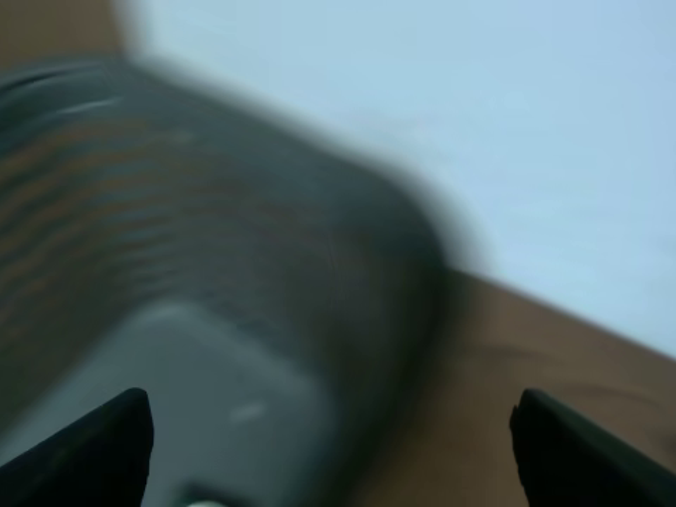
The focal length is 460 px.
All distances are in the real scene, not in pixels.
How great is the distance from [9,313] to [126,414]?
0.320 m

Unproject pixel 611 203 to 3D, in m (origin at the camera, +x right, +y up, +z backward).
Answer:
(0.247, 0.045, -0.413)

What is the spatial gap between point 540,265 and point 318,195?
319 millimetres

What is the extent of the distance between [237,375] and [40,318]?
0.177 metres

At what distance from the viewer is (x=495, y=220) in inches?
19.22

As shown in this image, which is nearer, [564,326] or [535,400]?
[535,400]

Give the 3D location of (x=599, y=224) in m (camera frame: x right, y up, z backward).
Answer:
(0.246, 0.027, -0.433)

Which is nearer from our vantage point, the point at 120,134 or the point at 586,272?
the point at 120,134

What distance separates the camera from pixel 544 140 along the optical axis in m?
0.407

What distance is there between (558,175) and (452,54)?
0.146 meters

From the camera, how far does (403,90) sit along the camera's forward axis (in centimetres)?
44.2

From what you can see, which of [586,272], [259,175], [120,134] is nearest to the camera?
[259,175]

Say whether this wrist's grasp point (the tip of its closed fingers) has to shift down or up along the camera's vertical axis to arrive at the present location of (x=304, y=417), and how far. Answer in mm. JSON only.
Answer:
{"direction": "down", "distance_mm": 121}

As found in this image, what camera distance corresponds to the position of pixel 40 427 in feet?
1.299

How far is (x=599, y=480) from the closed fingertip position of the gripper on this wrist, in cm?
5.0

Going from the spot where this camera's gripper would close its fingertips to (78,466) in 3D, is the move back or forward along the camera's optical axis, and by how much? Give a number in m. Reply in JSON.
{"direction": "back", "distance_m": 0.024}

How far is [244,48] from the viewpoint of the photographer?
19.48 inches

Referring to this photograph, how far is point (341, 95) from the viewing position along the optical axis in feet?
1.568

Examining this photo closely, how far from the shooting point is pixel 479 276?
1.811ft

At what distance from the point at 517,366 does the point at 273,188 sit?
33.9 centimetres

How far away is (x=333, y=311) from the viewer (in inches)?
14.42

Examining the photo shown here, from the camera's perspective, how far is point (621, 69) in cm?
34.8

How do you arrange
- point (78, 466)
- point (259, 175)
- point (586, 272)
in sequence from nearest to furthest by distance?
1. point (78, 466)
2. point (259, 175)
3. point (586, 272)

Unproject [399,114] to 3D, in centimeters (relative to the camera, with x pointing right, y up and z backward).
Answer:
(6.1, 13.9, -46.1)

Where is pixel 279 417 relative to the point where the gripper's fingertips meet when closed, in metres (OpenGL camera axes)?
(-0.052, -0.120, -0.332)

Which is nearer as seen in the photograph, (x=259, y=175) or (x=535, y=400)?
(x=535, y=400)

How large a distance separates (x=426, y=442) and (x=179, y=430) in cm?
22.9
